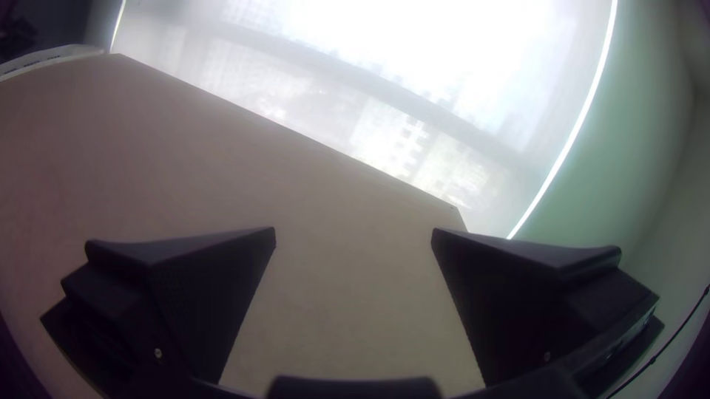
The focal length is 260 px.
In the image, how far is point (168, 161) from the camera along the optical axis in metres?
0.272

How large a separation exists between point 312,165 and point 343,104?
0.892 feet

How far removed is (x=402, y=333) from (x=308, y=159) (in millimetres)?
338

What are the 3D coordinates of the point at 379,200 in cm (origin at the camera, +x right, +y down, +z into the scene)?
(4.1, 5.4, 43.6)

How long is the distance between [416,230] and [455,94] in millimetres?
399

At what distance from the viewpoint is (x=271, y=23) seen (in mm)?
604

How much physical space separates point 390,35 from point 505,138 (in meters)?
0.419

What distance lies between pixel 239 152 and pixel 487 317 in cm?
39.2

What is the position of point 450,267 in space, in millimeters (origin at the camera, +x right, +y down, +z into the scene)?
(37, 38, 89)

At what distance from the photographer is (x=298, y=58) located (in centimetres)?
63.0

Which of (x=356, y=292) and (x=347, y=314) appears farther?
(x=356, y=292)

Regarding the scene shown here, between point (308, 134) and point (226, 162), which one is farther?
point (308, 134)

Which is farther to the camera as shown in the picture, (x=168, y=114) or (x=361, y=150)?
(x=361, y=150)

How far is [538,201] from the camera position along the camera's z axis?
660mm

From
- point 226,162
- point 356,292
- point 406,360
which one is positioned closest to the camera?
point 406,360

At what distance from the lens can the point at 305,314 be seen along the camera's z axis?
0.189 meters

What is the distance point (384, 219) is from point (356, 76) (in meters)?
0.401

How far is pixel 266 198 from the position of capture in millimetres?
308

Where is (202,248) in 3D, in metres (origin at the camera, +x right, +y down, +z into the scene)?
(-0.041, 0.021, 0.056)

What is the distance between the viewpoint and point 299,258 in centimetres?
24.7

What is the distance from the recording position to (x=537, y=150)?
61.5 centimetres

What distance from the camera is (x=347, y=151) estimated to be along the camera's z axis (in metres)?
0.697

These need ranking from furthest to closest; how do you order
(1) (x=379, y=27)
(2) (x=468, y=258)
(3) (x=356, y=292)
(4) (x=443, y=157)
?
1. (4) (x=443, y=157)
2. (1) (x=379, y=27)
3. (3) (x=356, y=292)
4. (2) (x=468, y=258)
